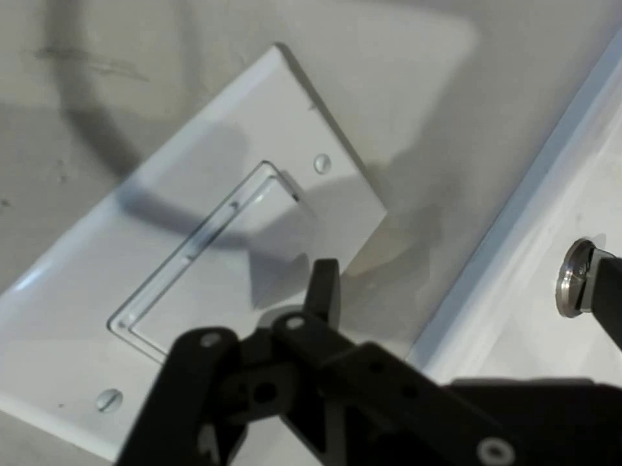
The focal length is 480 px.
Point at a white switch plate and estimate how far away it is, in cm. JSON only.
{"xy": [256, 156], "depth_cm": 15.0}
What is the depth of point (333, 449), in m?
0.10
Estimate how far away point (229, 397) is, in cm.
10.6
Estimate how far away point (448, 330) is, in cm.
23.3
